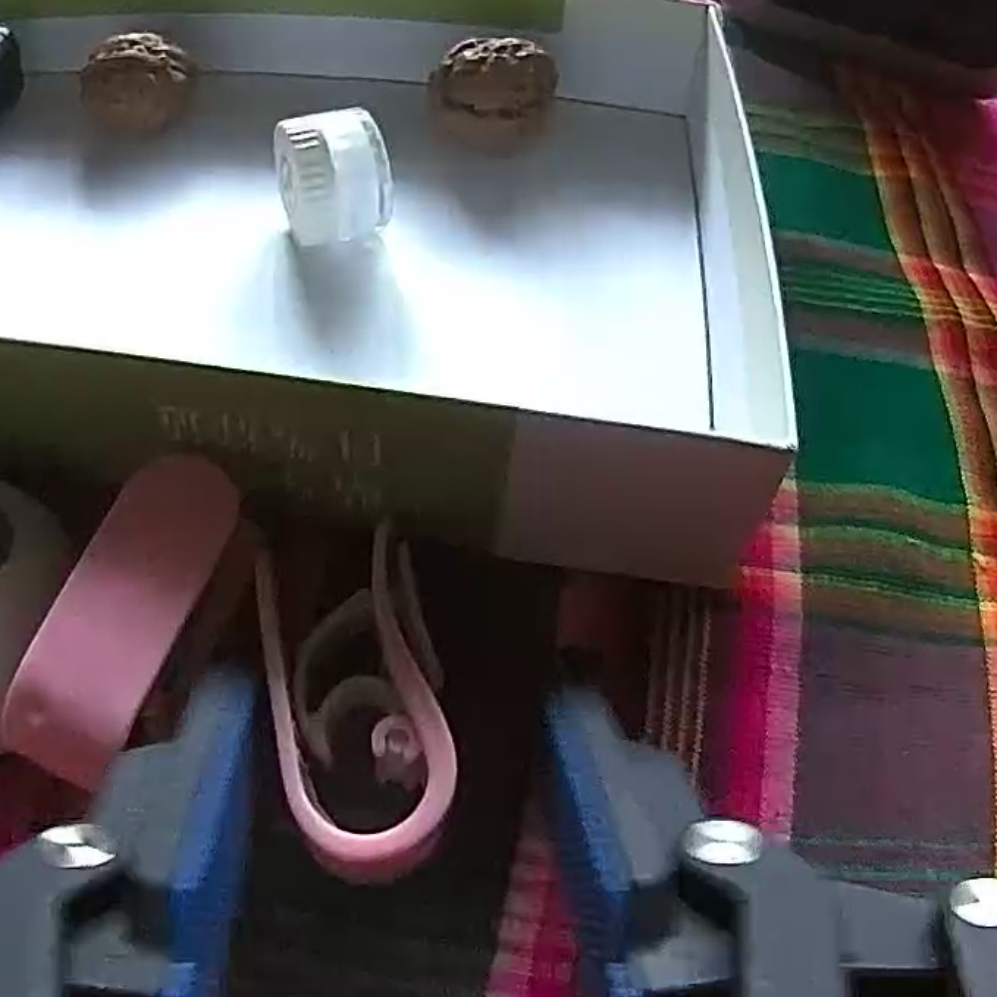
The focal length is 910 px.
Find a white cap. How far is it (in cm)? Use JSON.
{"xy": [332, 160], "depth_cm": 16.8}
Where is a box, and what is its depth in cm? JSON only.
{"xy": [552, 359], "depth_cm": 16.7}
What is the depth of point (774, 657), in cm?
12.9
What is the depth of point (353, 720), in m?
0.119
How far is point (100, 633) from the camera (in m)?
0.111
